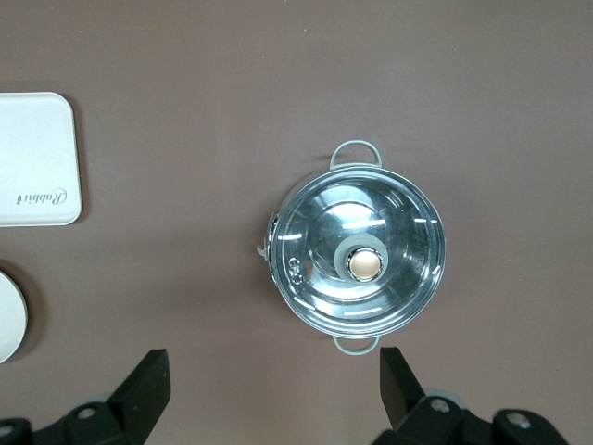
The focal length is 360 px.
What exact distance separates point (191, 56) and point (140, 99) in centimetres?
11.1

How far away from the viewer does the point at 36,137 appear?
594 mm

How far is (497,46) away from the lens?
1.887ft

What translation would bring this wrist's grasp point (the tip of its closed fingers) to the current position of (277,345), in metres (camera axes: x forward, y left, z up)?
(0.480, 0.028, -0.158)

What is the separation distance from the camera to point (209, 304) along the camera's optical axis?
24.97 inches

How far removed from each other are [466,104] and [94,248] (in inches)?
26.75

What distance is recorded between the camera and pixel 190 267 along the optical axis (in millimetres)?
626

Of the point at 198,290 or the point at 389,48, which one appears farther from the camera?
the point at 198,290

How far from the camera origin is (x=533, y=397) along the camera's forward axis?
25.76 inches

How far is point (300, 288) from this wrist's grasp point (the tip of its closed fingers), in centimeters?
34.2

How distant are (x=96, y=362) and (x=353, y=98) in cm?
65.1

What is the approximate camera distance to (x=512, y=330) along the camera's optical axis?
2.093 ft

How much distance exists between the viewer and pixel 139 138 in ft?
1.959

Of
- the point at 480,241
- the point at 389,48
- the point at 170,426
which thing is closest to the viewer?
the point at 389,48

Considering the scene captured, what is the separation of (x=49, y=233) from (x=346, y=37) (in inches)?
23.70

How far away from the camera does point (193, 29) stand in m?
0.574

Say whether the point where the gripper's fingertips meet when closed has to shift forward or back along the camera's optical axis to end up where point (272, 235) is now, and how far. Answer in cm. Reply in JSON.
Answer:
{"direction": "forward", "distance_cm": 34.7}

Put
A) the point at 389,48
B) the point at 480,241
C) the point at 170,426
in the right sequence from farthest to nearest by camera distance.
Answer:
the point at 170,426
the point at 480,241
the point at 389,48

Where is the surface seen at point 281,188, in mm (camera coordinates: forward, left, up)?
(607, 30, 60)

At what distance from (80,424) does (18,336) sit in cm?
69.8

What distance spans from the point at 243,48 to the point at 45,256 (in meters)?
0.494

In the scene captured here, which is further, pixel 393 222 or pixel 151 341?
pixel 151 341

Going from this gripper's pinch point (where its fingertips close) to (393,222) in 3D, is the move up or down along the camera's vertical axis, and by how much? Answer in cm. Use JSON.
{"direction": "up", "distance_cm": 6.1}

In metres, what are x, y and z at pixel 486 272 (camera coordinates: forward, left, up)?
(0.624, -0.329, -0.084)

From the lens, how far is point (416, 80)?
58.3cm

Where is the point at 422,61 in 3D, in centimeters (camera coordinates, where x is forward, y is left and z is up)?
(57.9, -20.0, 26.4)

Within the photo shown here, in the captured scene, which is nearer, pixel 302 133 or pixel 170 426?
pixel 302 133
